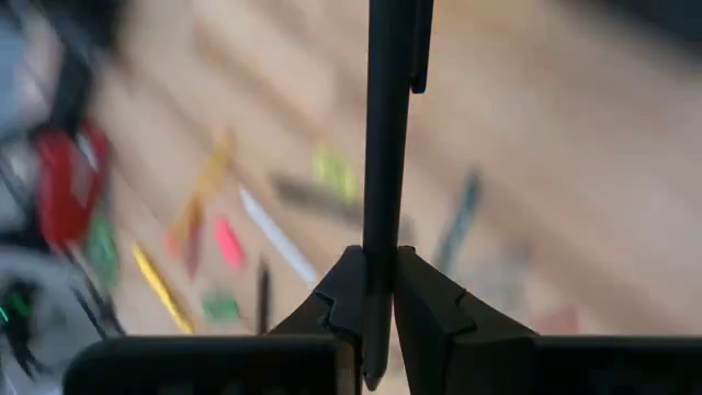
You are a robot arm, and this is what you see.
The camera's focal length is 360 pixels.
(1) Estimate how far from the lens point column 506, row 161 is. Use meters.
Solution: 0.240
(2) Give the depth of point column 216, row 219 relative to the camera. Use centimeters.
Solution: 38.2
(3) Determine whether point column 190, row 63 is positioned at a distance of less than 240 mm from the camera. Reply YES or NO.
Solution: NO
